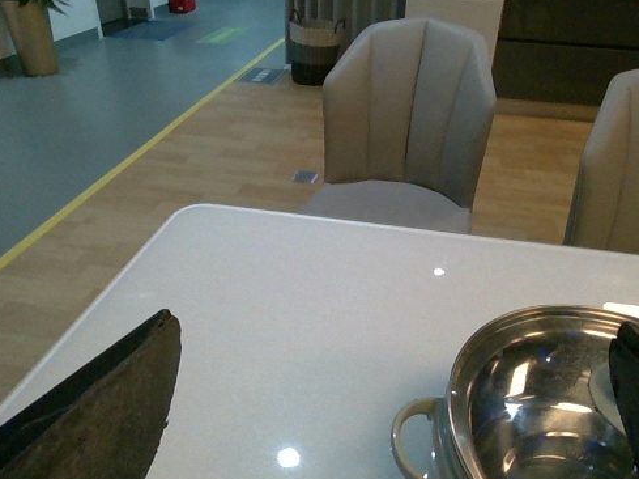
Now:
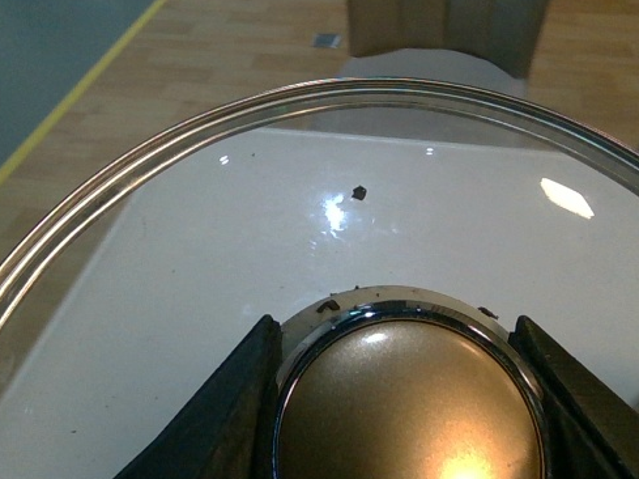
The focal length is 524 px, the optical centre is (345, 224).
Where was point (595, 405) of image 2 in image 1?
on the gripper
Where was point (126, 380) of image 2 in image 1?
hidden
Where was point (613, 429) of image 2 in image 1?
on the gripper
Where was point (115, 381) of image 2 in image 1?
hidden
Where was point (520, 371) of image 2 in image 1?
on the gripper
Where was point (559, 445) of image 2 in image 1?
on the gripper
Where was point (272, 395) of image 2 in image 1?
on the gripper
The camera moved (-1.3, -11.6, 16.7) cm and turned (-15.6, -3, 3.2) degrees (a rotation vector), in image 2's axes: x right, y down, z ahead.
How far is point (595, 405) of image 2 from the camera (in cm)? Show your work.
Same point in image 1: it moves with the camera, so can't triangulate
Depth by eye ~ 7.5 cm
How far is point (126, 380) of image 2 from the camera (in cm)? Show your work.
Same point in image 1: hidden, so can't triangulate
Depth by eye ~ 42.9 cm
